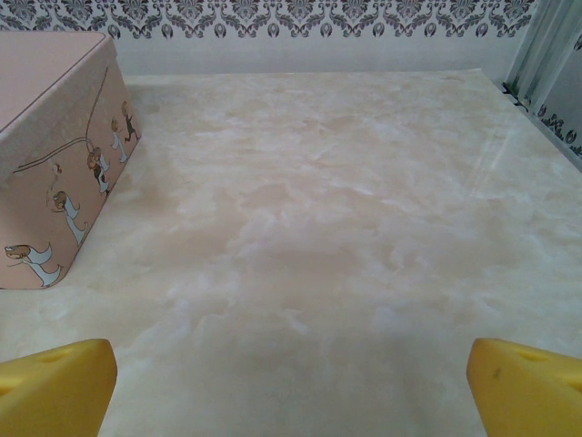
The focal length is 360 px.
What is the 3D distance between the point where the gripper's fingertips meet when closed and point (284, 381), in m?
0.088

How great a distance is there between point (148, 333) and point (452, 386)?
0.508ft

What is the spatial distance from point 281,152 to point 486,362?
24.4 cm

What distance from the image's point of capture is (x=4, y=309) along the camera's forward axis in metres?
0.198

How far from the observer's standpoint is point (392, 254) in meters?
0.227

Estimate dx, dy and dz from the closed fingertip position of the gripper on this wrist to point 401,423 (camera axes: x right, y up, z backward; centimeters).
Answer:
(4.9, -5.4, -6.5)

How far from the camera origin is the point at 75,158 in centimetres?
22.0

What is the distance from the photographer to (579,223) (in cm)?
24.6

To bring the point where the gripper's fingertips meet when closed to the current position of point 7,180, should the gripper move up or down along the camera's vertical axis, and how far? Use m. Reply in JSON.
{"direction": "up", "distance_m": 0.055}

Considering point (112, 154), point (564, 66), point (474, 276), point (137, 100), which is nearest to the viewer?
point (474, 276)

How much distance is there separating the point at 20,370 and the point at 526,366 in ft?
0.345

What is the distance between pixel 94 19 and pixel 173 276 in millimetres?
341

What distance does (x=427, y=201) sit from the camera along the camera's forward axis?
0.858 feet

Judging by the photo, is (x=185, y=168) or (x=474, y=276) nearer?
(x=474, y=276)

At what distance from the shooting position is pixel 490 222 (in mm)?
247

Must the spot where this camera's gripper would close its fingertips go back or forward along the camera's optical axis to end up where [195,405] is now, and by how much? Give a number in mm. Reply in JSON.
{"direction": "forward", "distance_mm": 70}

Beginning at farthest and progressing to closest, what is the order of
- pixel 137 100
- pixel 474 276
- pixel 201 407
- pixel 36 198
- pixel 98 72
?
pixel 137 100 > pixel 98 72 > pixel 474 276 > pixel 36 198 > pixel 201 407

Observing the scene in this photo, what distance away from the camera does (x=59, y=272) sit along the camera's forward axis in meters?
0.209

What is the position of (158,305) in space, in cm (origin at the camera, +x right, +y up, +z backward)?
(-7.4, -4.7, -20.0)

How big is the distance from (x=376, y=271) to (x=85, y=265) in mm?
179

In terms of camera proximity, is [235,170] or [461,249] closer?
[461,249]

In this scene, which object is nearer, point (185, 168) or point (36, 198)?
point (36, 198)

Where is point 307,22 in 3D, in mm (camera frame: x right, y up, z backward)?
(19, 224, -398)

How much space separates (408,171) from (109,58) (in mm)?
243

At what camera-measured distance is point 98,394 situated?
8.6cm

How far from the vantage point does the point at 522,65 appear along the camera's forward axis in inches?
16.71

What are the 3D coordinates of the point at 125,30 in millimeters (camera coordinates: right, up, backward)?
(-185, 215, -396)
